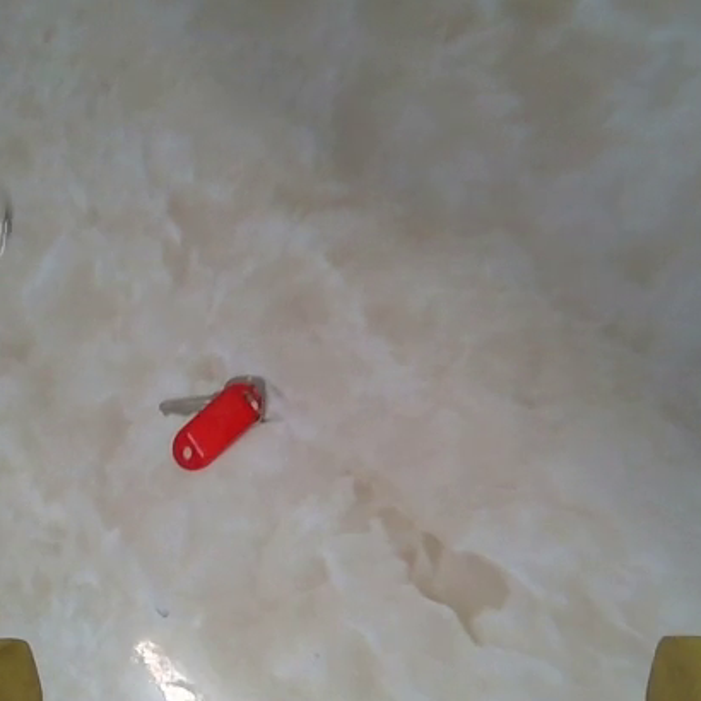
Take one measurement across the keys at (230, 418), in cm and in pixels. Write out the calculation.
True size: about 4.4 cm
Edge pixels: (175, 438), (266, 407)
Size in the image = sqrt((266 - 175)^2 + (438 - 407)^2) = 96 px
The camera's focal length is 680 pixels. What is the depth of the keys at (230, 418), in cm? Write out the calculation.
Depth = focal length * true size / size in the image = 680 * 4.4 / 96 = 31.2 cm
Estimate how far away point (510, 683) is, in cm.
24.7
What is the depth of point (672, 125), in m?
0.287
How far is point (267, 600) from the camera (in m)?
0.281
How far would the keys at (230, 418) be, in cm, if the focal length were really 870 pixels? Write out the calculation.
Depth = focal length * true size / size in the image = 870 * 4.4 / 96 = 39.9 cm
